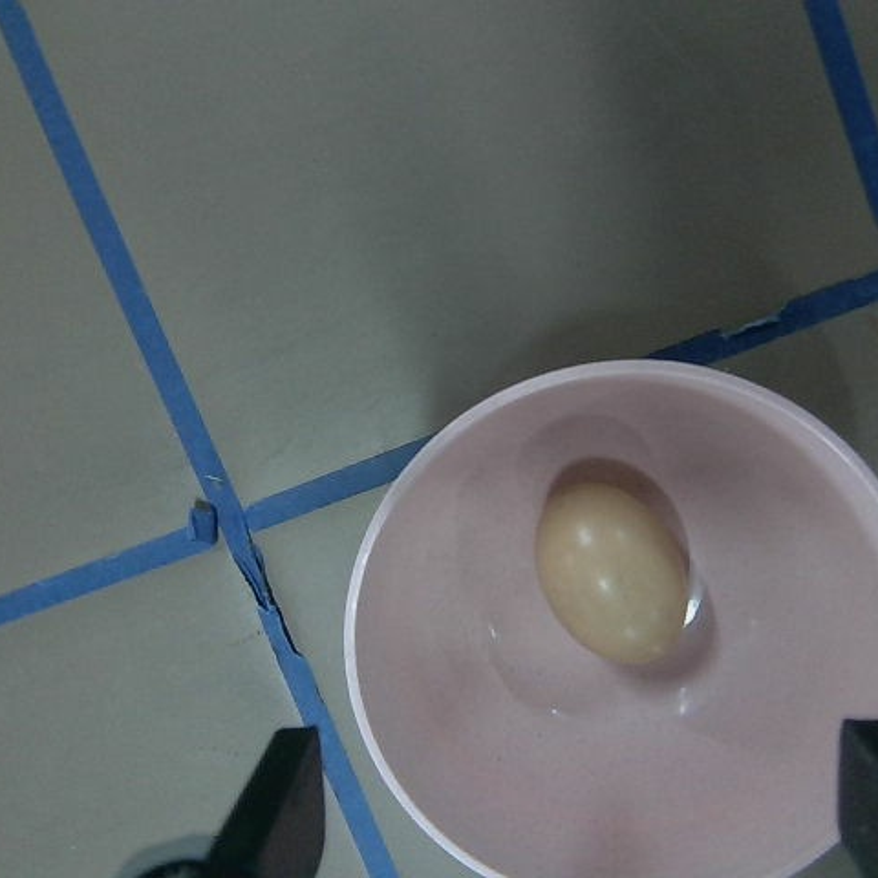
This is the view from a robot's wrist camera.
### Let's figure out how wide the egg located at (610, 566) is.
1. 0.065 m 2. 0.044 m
2. 0.044 m

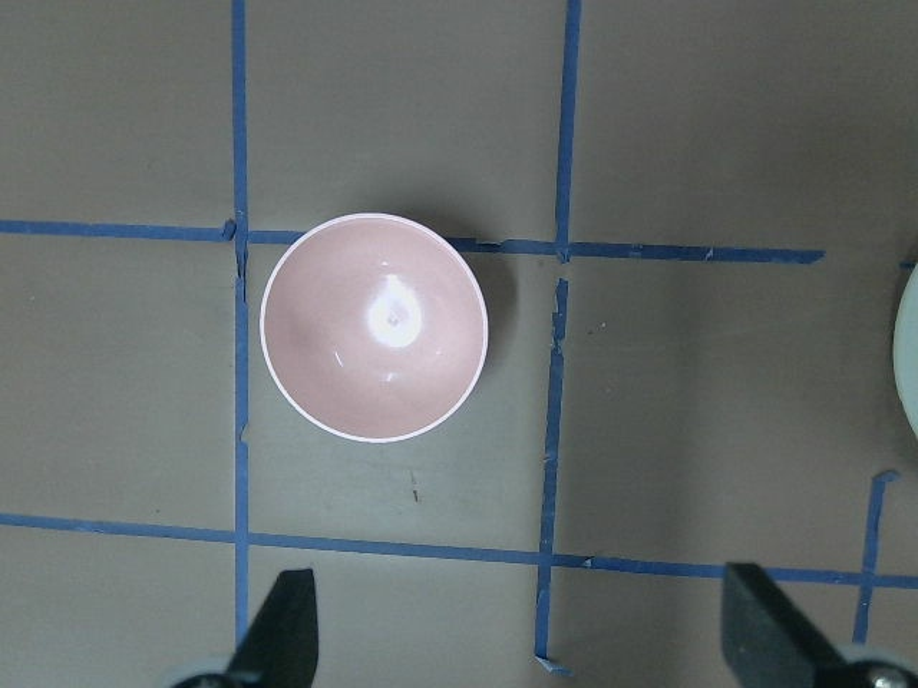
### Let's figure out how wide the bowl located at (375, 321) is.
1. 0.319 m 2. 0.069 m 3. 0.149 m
3. 0.149 m

